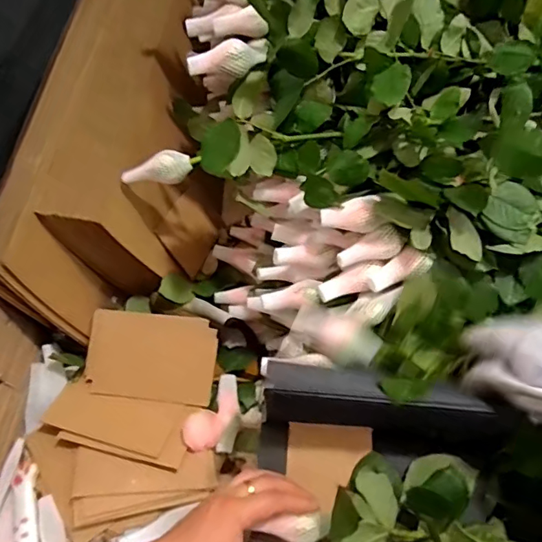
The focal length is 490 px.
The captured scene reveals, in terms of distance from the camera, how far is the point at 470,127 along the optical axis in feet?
1.534

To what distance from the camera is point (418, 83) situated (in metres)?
0.532

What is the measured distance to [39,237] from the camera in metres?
0.513

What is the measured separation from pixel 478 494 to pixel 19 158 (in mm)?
570

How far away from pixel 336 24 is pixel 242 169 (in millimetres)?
182

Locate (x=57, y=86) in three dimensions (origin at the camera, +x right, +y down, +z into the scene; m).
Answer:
(-0.261, -0.225, 0.601)

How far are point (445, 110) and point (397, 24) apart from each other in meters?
0.097

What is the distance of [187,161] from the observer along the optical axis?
52.4cm

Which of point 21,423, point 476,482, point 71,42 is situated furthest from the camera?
point 71,42

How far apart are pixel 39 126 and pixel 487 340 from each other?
0.524 m

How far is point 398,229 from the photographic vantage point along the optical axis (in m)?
0.473

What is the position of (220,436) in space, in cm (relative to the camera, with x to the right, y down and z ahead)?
(-5.7, 18.7, 55.7)

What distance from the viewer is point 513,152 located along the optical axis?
15.99 inches

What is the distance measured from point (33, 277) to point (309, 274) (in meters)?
0.291

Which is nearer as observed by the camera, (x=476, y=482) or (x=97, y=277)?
(x=476, y=482)

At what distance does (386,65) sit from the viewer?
19.03 inches

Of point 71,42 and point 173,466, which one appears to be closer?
point 173,466

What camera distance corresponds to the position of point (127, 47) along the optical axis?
675 millimetres

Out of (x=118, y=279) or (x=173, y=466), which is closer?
(x=173, y=466)

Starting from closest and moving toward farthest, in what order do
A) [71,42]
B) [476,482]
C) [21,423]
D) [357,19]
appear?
[476,482] < [357,19] < [21,423] < [71,42]

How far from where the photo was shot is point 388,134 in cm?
49.8

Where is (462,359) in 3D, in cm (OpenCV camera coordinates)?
(17.1, 7.9, 44.1)

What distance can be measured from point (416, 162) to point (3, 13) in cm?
44.3
